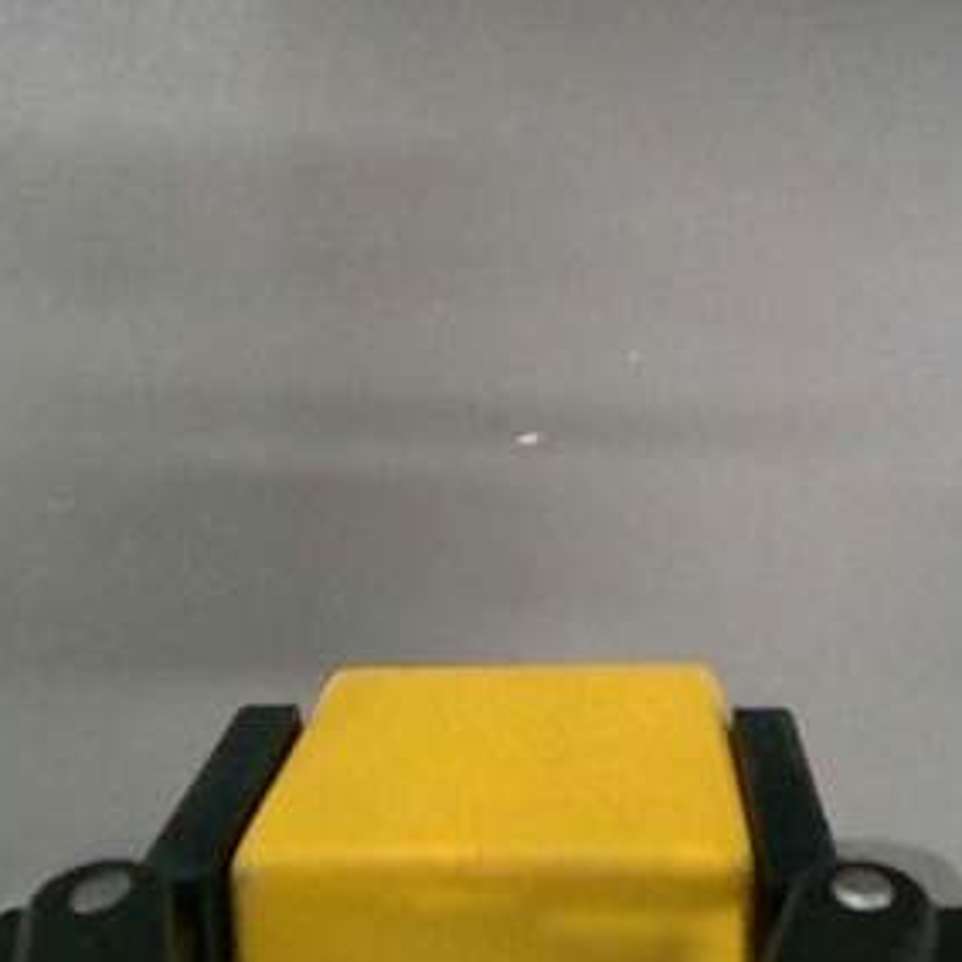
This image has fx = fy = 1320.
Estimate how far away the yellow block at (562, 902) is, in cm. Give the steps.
Actual size ≈ 4.5 cm
Opposite edges: (236, 902), (749, 902)
Size in the image = 749 - 236 = 513 px
Distance from the camera = focal length × actual size / size in the image = 1320 × 4.5 / 513 = 11.6 cm
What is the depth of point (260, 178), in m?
0.30
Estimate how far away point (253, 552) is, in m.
0.33
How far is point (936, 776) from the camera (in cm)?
34.3
